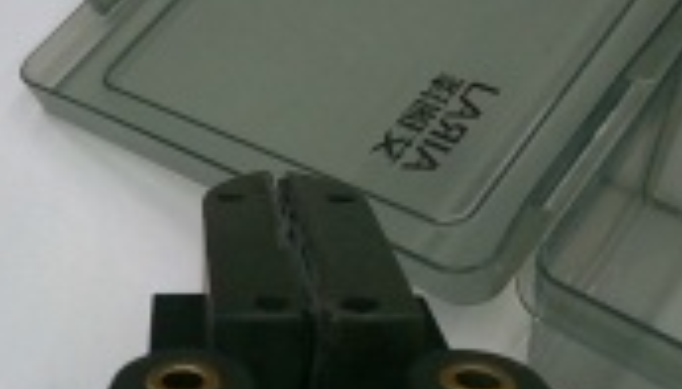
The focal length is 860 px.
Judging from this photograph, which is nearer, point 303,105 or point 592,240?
point 592,240

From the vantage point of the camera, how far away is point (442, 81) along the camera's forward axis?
20.3 cm

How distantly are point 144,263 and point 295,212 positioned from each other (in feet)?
0.30

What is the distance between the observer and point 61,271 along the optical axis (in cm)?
19.6

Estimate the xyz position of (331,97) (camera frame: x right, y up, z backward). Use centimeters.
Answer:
(-0.3, 2.2, -20.7)

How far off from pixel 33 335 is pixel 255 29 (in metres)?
0.10

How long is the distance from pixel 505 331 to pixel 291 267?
0.289ft

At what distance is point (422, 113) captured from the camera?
0.19m

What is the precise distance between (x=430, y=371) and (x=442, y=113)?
0.380ft

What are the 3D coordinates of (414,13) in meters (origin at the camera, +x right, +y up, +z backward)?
(0.017, 0.043, -0.220)

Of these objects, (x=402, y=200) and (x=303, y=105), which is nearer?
(x=402, y=200)

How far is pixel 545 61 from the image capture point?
0.664 feet

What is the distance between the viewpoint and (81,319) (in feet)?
0.62

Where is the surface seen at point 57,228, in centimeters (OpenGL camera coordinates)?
(-6.9, -0.8, -20.3)

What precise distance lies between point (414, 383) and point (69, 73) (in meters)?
0.17

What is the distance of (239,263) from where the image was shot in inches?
3.75

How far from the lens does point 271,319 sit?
3.34 inches

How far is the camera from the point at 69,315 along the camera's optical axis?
0.19 m

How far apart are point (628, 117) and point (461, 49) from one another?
67 millimetres

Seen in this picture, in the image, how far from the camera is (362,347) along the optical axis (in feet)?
0.28
